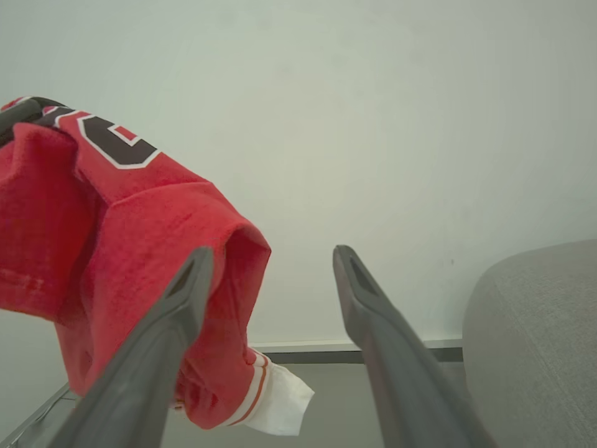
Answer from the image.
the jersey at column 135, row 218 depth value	14.3 cm
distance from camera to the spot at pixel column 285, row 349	76.5 cm
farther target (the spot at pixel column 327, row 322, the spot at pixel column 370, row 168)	The spot at pixel column 327, row 322
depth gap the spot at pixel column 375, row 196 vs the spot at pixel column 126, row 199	43.7 cm
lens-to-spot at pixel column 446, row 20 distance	45.8 cm
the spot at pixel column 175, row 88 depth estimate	59.1 cm
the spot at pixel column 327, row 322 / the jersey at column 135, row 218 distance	63.8 cm
